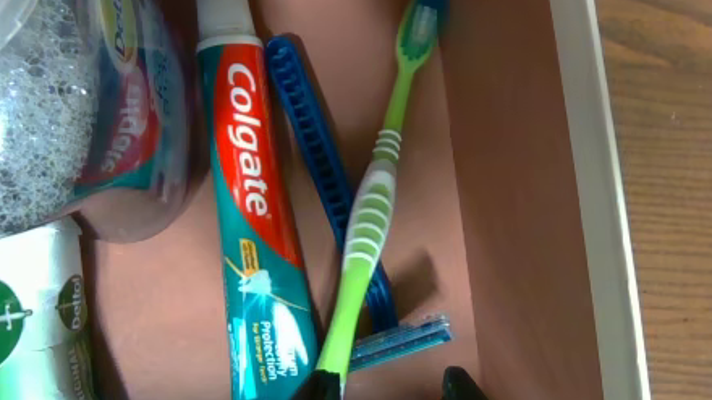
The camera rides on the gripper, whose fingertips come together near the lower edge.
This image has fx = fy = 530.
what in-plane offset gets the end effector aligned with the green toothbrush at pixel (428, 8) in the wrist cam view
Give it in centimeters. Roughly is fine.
2 centimetres to the right / 5 centimetres up

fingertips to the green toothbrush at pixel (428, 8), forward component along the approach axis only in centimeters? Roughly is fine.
13 centimetres

